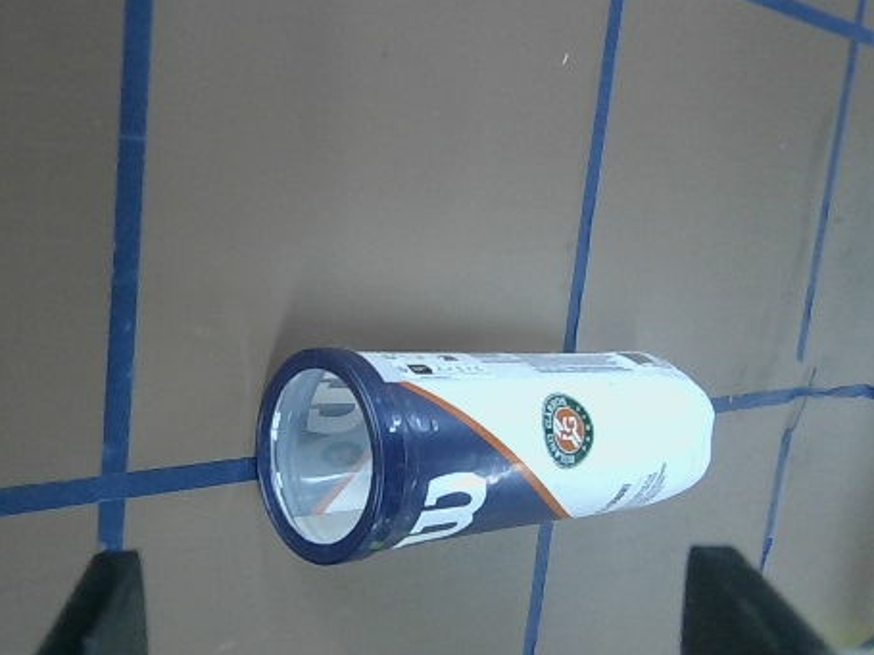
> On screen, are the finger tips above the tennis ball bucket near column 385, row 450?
No.
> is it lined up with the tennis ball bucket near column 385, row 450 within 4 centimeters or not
Yes.
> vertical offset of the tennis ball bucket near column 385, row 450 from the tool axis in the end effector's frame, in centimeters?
2.3 down
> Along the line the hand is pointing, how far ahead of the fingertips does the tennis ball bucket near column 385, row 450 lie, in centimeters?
13.3
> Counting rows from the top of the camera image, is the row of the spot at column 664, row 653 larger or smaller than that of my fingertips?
Larger.
